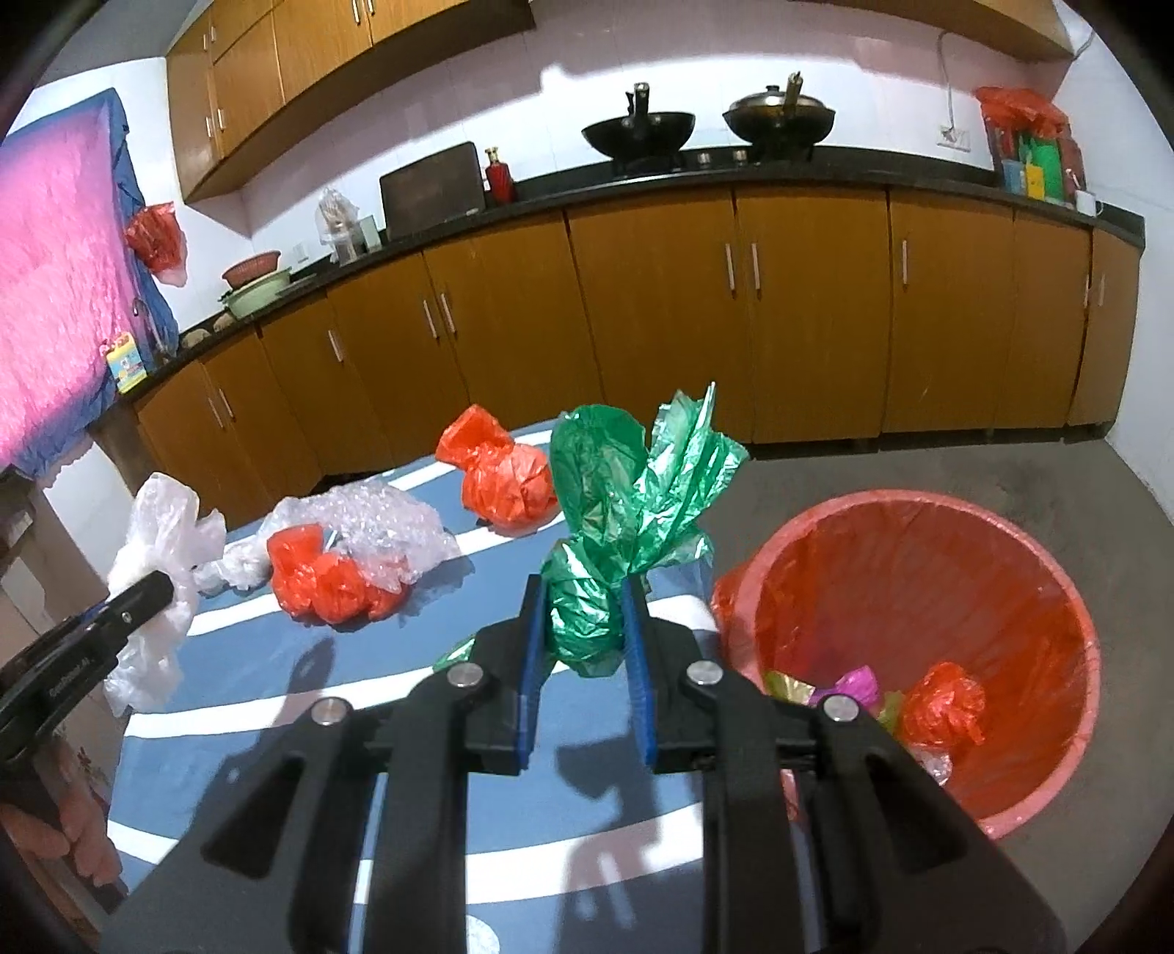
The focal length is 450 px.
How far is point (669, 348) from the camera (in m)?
1.041
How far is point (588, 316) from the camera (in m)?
1.030
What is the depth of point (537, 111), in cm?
115.0
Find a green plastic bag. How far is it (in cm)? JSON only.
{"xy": [633, 501], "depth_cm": 13.0}
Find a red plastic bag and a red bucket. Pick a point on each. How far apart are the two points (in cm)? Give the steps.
Red plastic bag: pixel (507, 488), depth ~ 33.7 cm
Red bucket: pixel (890, 581), depth ~ 32.4 cm
Gap across the image ~ 33.8 cm
Depth gap = 33.7 - 32.4 = 1.3 cm
Straight-line distance = sqrt(gap across the image**2 + depth gap**2) = sqrt(33.8**2 + 1.3**2) = 33.8 cm
